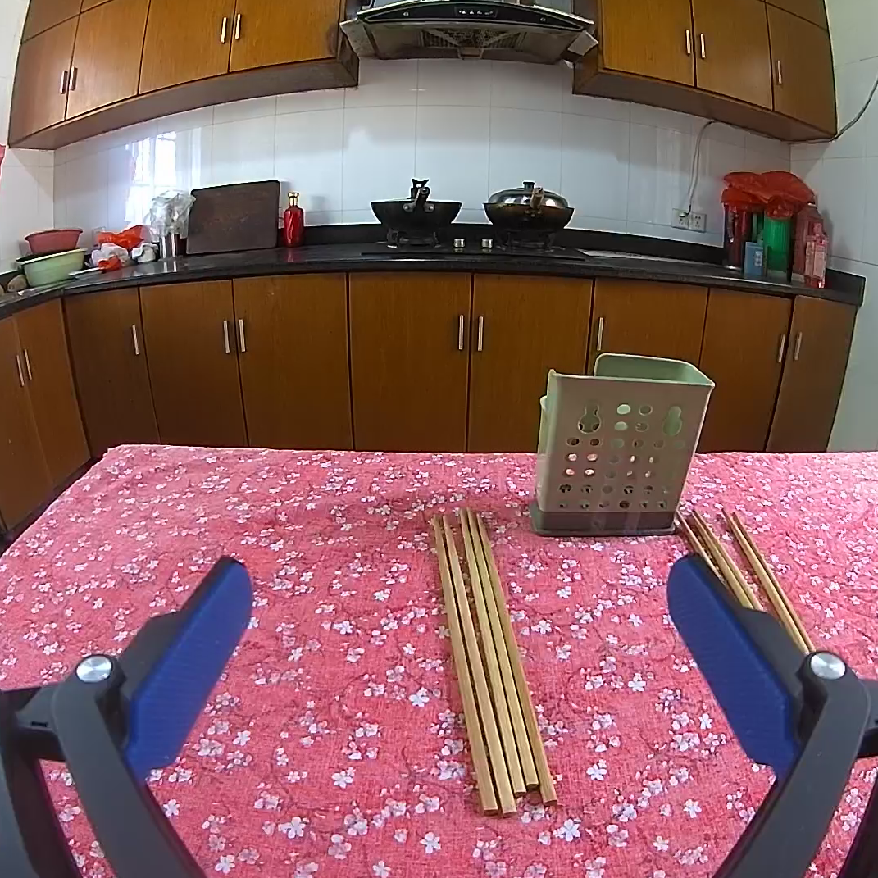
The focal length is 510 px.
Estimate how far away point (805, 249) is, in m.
1.630
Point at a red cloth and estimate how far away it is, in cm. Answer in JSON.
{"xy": [321, 792], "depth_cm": 19.5}
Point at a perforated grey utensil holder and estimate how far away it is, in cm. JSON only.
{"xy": [617, 437], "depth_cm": 38.5}
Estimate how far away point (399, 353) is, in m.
1.581
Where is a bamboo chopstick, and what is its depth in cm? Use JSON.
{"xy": [448, 589], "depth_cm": 34.9}
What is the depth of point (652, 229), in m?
1.996
